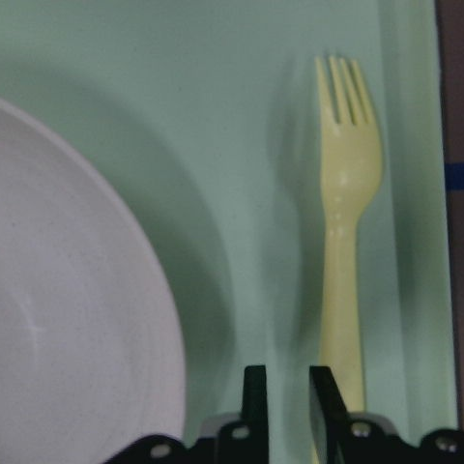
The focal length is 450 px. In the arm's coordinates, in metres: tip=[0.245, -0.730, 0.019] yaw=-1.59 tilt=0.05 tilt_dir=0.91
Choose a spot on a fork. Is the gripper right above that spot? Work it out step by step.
Fork: at (352, 163)
Where the gripper would land: (287, 380)
Error right in the image ≈ 0.024 m
Error up in the image ≈ 0.081 m
Image right, in the arm's axes = (cos(yaw), sin(yaw)) = (cos(-1.59), sin(-1.59)) = (-0.019, -1.000)
Image up, in the arm's axes = (-sin(yaw), cos(yaw)) = (1.000, -0.019)
Move = error right × image right + error up × image up = 0.024 × (-0.019, -1.000) + 0.081 × (1.000, -0.019) = (0.081, -0.026) m
Goal = tip + move = (0.245, -0.730) + (0.081, -0.026) = (0.326, -0.756) m
Length of the move = √(0.081² + (-0.026)²) = 0.085 m
Lined up (within 0.02 m)? 0.085 ≥ 0.02, so no
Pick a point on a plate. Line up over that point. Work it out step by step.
Plate: at (62, 323)
Where the gripper would land: (287, 380)
Error right in the image ≈ -0.086 m
Error up in the image ≈ 0.024 m
Image right, in the arm's axes = (cos(yaw), sin(yaw)) = (cos(-1.59), sin(-1.59)) = (-0.019, -1.000)
Image up, in the arm's axes = (-sin(yaw), cos(yaw)) = (1.000, -0.019)
Move = error right × image right + error up × image up = -0.086 × (-0.019, -1.000) + 0.024 × (1.000, -0.019) = (0.026, 0.086) m
Goal = tip + move = (0.245, -0.730) + (0.026, 0.086) = (0.271, -0.644) m
Length of the move = √(0.026² + 0.086²) = 0.090 m
Already lined up (within 0.02 m)? 0.090 ≥ 0.02, so no
